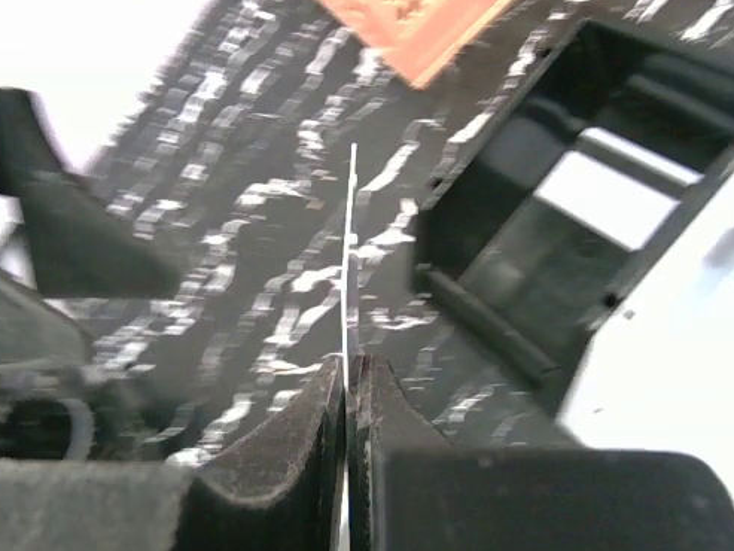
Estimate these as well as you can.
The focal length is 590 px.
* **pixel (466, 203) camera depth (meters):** 0.335
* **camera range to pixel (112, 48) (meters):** 0.633
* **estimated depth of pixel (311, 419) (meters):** 0.096
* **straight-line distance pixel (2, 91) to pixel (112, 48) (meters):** 0.403
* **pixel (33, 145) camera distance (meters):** 0.276
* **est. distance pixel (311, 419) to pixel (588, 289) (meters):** 0.274
